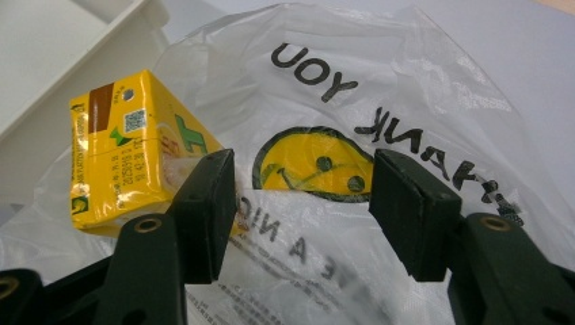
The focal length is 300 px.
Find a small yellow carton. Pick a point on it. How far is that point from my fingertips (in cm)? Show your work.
Where the fingertips would meet: at (309, 184), depth ≈ 11.2 cm
Small yellow carton: at (128, 163), depth ≈ 11.4 cm
Forward = object depth − fingertip depth = 11.4 − 11.2 = 0.2 cm
Right of the fingertips ≈ -7.0 cm
Down from the fingertips ≈ -0.8 cm
Straight-line distance = √(forward² + right² + down²) = √(0.2² + (-7.0)² + (-0.8)²) = 7.0 cm
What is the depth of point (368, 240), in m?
0.188
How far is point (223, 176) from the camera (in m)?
0.089
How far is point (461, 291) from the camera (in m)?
0.069
